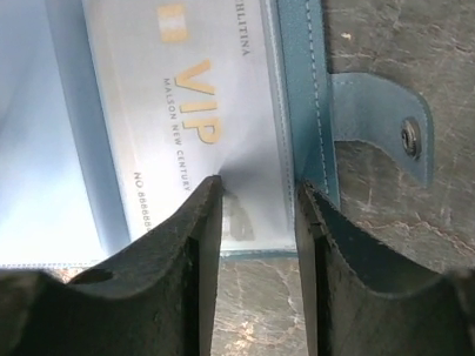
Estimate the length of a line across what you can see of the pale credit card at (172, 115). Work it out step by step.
Actual size: about 6.0 cm
Edges: (107, 125), (284, 100)
Apparent size = sqrt((284 - 107)^2 + (125 - 100)^2) = 179 px
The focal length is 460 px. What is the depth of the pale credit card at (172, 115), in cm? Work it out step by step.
Depth = focal length * actual size / apparent size = 460 * 6.0 / 179 = 15.4 cm
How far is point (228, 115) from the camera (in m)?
0.15
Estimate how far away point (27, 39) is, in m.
0.15
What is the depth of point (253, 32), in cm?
13.9
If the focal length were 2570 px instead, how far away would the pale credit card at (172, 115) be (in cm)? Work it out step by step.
Depth = focal length * actual size / apparent size = 2570 * 6.0 / 179 = 86.1 cm
